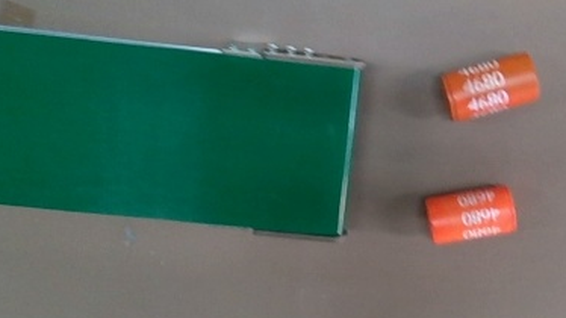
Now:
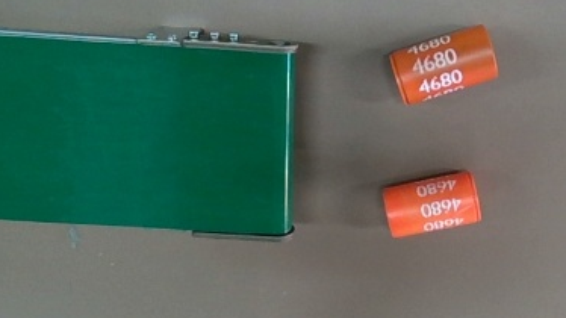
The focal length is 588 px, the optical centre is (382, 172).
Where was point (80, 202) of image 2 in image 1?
[153, 197]
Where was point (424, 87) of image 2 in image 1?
[472, 105]
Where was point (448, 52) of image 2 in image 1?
[496, 74]
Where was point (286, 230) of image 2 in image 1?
[340, 232]
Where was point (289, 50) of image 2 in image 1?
[357, 66]
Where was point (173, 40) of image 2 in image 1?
[253, 51]
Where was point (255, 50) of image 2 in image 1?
[327, 64]
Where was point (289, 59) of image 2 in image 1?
[357, 74]
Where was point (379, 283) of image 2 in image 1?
[413, 289]
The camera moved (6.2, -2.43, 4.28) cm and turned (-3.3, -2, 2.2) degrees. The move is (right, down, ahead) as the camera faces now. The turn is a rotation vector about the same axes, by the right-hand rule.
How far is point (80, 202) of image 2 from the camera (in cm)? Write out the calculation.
Same point in image 1: (153, 197)
Lens distortion: small
With the camera's turn undone = (153, 197) rotated by (3.3, 2, -2.2) degrees = (177, 171)
Parallax in x = 177 - 80 = 97 px
Pixels from centre = 177 - 382 = -205 px
Depth = (focal length * move right - pixels from centre * move ahead) / parallax = (588 * 6.2 - (-205) * 4.28) / 97 = (3645.6 - (-877.4)) / 97 = 4523 / 97 = 46.6 cm
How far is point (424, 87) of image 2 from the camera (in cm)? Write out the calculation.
Same point in image 1: (472, 105)
Lens distortion: small
With the camera's turn undone = (472, 105) rotated by (3.3, 2, -2.2) degrees = (491, 66)
Parallax in x = 491 - 424 = 67 px
Pixels from centre = 491 - 382 = 109 px
Depth = (focal length * move right - pixels from centre * move ahead) / parallax = (588 * 6.2 - 109 * 4.28) / 67 = (3645.6 - 466.52) / 67 = 3179.08 / 67 = 47.4 cm
